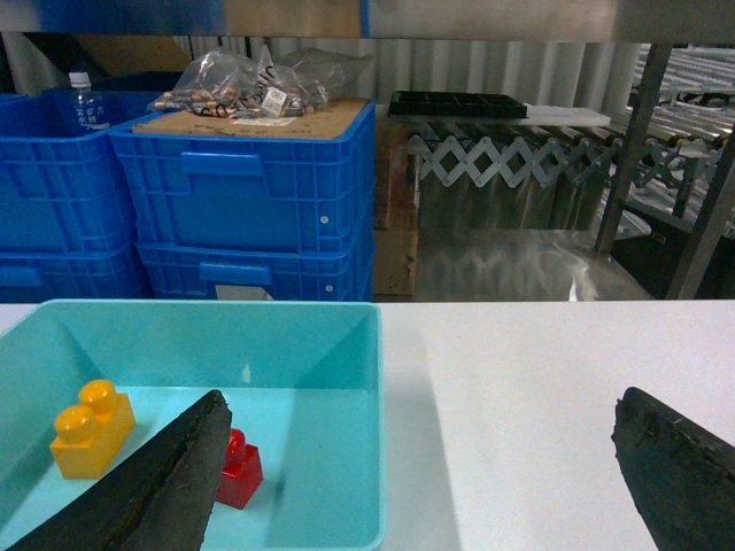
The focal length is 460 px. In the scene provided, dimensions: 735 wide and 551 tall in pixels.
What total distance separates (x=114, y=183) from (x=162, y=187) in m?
0.069

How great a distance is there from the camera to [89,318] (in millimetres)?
429

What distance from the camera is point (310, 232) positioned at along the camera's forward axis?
0.631 meters

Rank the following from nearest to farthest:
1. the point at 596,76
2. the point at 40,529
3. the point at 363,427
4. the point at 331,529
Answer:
the point at 40,529, the point at 331,529, the point at 363,427, the point at 596,76

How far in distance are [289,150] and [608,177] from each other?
1.317 meters

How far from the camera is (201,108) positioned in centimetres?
75.6

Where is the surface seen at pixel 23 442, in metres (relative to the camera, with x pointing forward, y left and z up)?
(0.390, 0.295, -0.131)

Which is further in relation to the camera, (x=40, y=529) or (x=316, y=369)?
(x=316, y=369)

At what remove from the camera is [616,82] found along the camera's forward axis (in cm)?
197.4

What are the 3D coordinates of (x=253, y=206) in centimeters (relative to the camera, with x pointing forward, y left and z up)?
(62.1, 16.2, 10.9)

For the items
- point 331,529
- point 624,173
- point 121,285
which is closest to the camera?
point 331,529

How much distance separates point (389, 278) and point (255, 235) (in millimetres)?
526

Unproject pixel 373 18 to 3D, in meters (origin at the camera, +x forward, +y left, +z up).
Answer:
(0.866, 0.000, 0.507)

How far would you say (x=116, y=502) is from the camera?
2.63 inches

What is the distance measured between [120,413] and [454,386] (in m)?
0.312

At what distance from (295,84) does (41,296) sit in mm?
519

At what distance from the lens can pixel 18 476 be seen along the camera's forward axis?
0.372 m

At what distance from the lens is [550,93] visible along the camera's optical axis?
201.6cm

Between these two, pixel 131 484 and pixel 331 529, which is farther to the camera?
pixel 331 529

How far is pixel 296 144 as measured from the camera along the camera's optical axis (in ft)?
1.877

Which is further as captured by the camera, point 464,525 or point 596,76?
point 596,76

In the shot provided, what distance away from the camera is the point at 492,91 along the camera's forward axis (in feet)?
6.558
